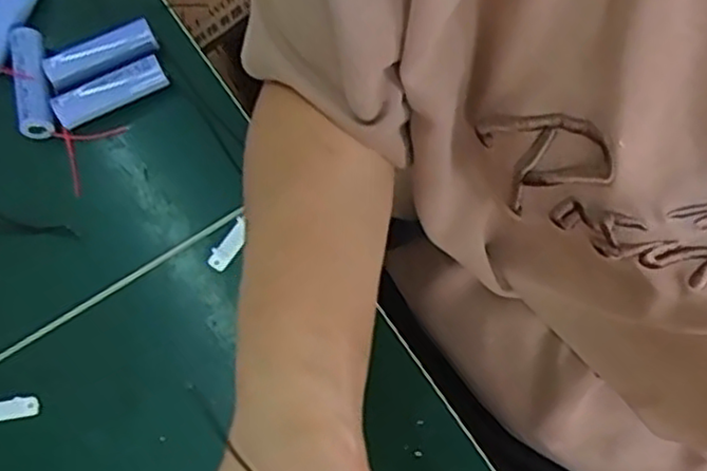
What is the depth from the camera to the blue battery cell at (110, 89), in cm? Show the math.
Edges: (55, 118), (163, 69)
Physical span across the line of sight ≈ 6.9 cm
Apparent span = √((163 - 55)² + (118 - 69)²) = 119 px
Focal length ≈ 710 px
Distance from the camera = focal length × physical span / apparent span = 710 × 6.9 / 119 = 41.2 cm
